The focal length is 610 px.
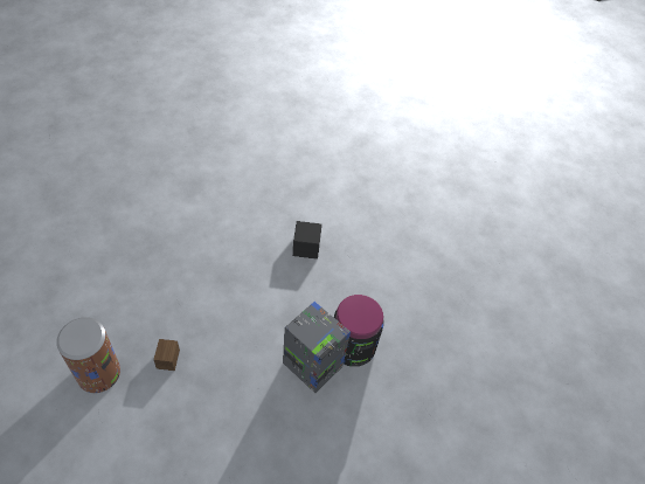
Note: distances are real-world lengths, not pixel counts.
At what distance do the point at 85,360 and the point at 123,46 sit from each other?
884mm

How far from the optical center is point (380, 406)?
0.94 m

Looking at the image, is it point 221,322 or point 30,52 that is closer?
point 221,322

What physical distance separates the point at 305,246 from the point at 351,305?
0.19 m

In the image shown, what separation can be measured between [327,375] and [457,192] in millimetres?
494

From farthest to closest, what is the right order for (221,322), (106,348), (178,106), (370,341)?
(178,106)
(221,322)
(370,341)
(106,348)

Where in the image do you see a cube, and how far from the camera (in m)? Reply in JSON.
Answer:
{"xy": [306, 240], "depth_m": 1.063}

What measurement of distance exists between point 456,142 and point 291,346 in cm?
64.4

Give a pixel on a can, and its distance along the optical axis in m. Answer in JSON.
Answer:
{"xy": [89, 354], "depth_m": 0.826}

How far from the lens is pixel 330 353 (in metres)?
0.87

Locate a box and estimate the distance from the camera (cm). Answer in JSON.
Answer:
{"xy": [314, 346], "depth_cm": 86.2}

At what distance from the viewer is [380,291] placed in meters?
1.07

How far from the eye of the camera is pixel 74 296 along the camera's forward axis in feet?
3.33

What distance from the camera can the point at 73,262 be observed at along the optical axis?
105.3 cm

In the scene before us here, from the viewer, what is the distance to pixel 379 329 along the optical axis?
90.6cm

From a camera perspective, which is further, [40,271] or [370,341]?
[40,271]

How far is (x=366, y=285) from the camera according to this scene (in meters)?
1.07

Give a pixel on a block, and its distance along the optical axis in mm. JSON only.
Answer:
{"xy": [166, 354], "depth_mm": 929}

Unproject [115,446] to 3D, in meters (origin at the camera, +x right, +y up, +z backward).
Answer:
(-0.299, -0.294, -0.873)

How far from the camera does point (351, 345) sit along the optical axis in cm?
91.7

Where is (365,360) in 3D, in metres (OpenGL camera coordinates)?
(0.067, -0.187, -0.962)
